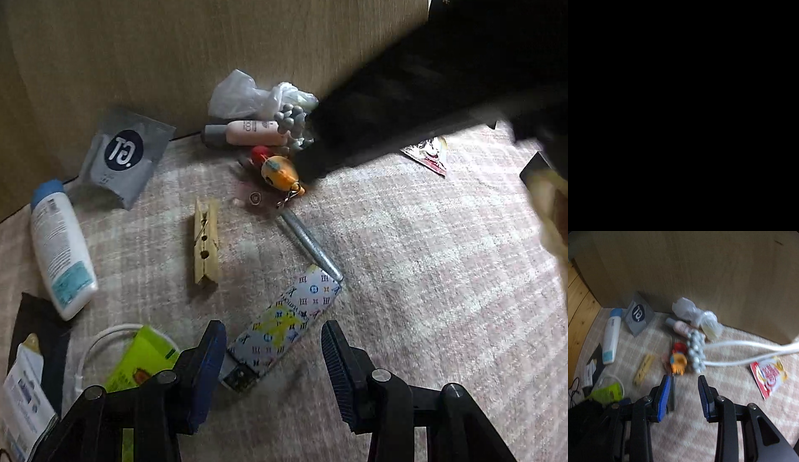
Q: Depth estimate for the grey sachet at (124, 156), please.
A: 17.2 centimetres
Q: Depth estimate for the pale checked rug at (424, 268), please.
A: 14.8 centimetres
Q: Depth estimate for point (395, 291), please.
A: 14.0 centimetres
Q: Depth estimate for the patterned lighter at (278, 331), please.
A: 11.9 centimetres
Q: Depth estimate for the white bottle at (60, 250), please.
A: 12.6 centimetres
